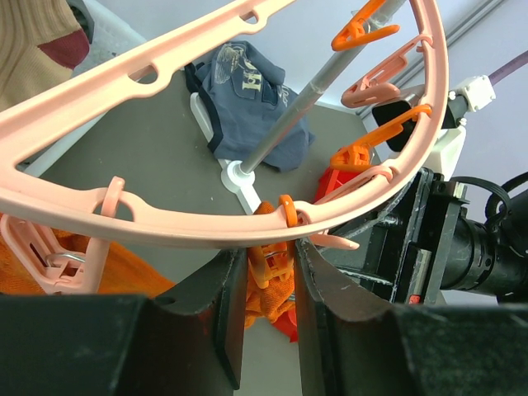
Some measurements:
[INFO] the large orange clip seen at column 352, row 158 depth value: 0.218 m
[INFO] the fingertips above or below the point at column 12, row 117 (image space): below
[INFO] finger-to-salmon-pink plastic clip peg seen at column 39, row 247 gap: 0.097 m
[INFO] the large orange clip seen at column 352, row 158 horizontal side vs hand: right
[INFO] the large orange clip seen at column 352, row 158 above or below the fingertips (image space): above
